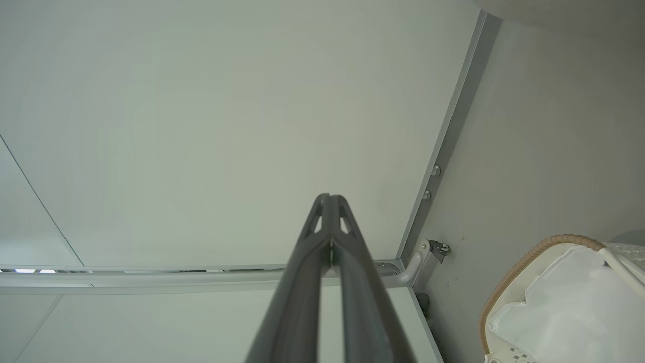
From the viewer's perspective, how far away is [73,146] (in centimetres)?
60.3

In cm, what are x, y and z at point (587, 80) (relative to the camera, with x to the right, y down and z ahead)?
(44.8, -16.9, 39.1)

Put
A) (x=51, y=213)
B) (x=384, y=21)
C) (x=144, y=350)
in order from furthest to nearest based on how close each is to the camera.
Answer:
1. (x=51, y=213)
2. (x=144, y=350)
3. (x=384, y=21)

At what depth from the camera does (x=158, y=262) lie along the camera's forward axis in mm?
860

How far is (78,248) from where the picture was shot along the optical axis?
0.787m

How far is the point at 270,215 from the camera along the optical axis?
801 mm

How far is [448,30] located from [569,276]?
1.755 ft

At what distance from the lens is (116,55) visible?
518 mm

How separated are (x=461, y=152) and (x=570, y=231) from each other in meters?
0.341

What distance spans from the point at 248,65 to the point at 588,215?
714 mm

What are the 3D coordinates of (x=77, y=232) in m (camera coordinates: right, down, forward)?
(-0.773, 0.163, 0.748)

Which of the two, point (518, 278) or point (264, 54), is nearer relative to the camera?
point (518, 278)

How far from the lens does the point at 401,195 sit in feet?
2.657

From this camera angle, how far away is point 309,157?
704 millimetres

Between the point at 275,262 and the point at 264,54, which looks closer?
the point at 264,54

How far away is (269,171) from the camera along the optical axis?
71.7cm

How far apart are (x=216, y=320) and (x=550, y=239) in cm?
78.1

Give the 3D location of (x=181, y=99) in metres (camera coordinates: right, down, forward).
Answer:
(-0.337, -0.194, 0.586)

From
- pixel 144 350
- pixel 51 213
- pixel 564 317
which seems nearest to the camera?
pixel 564 317

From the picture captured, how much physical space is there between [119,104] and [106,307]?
57.5cm

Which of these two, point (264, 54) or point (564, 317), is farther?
point (264, 54)

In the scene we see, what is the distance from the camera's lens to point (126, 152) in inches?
24.79

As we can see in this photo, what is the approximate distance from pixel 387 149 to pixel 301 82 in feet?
1.006
